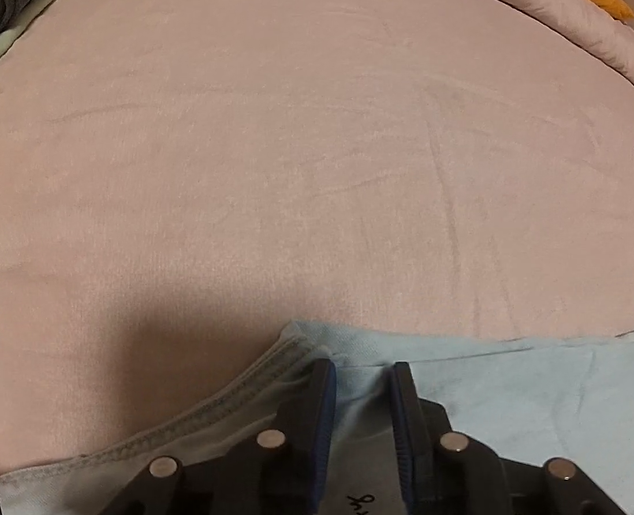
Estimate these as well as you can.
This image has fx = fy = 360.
What's the range from the camera to the spot at pixel (627, 109)? Answer: Maybe 32.6 cm.
What's the range from the camera to the spot at pixel (496, 144)? Answer: Maybe 19.7 cm.
What's the range from the camera to the spot at pixel (116, 396)? Answer: Maybe 10.2 cm.
What's the range from the camera to the spot at pixel (211, 220)? Answer: Maybe 13.8 cm.
What's the range from the camera to the spot at pixel (271, 183)? Answer: Maybe 15.0 cm.
What's the range from the camera to the spot at pixel (560, 117)? Answer: Maybe 24.2 cm.
Camera distance of the spot at pixel (282, 99)? Answer: About 17.6 cm from the camera.
Roughly how far is the spot at pixel (282, 99) from the spot at pixel (116, 396) in the actual scene? Answer: They're about 15.7 cm apart.
